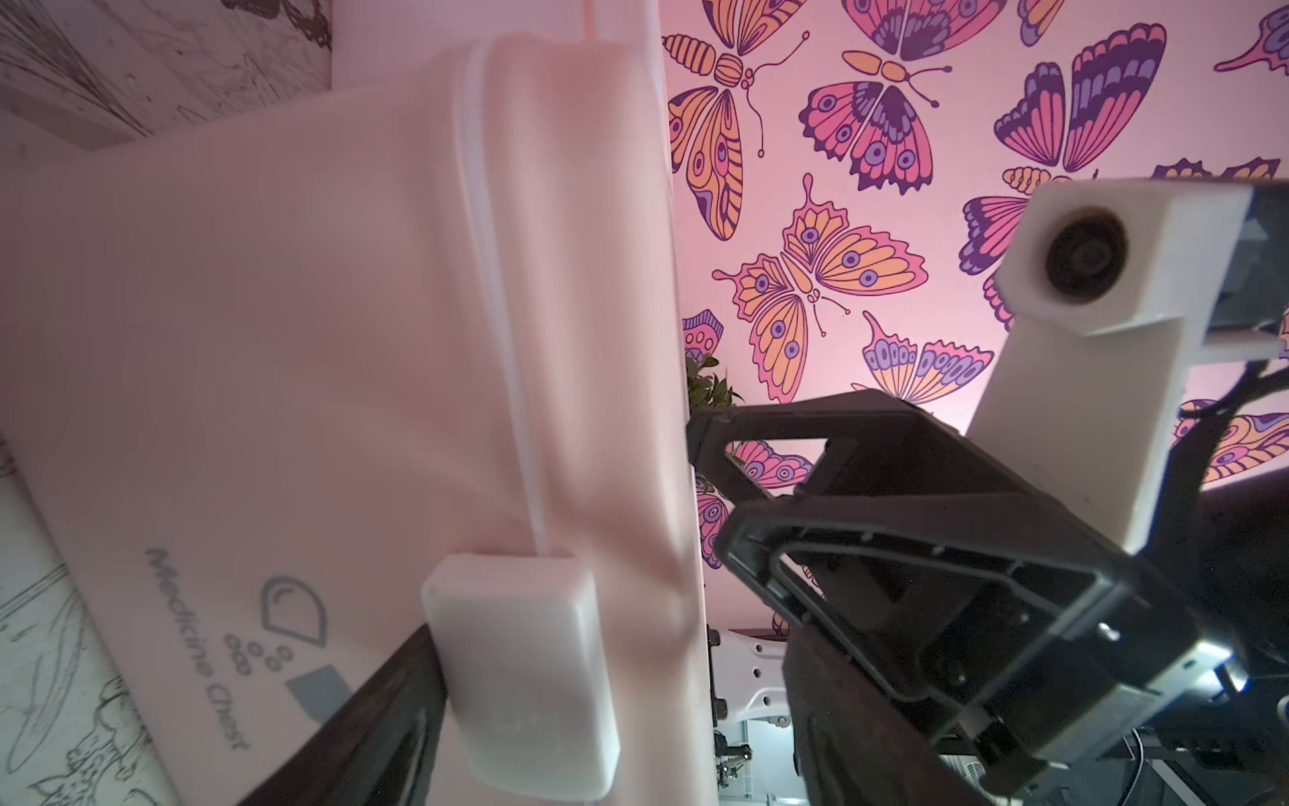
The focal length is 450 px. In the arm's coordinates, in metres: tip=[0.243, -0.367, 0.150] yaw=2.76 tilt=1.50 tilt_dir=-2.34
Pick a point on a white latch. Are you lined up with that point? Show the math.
White latch: pixel (522, 671)
Going straight down, the gripper lands at: (291, 667)
Error right in the picture: about -0.015 m (measured in the arm's xy plane; from this camera angle, the point appears right of the landing spot)
Error up in the picture: about -0.006 m
Picture right, in the arm's axes = (cos(yaw), sin(yaw)) = (cos(2.76), sin(2.76)) = (-0.928, 0.372)
Picture up, in the arm's axes = (-sin(yaw), cos(yaw)) = (-0.372, -0.928)
Move = error right * picture right + error up * picture up = -0.015 * (-0.928, 0.372) + (-0.006) * (-0.372, -0.928) = (0.016, 0.000) m
New position = tip + move = (0.243, -0.367) + (0.016, 0.000) = (0.259, -0.367) m
Length of the move = sqrt(0.016^2 + 0.000^2) = 0.016 m
Lined up (within 0.02 m)? 0.016 < 0.02, so yes
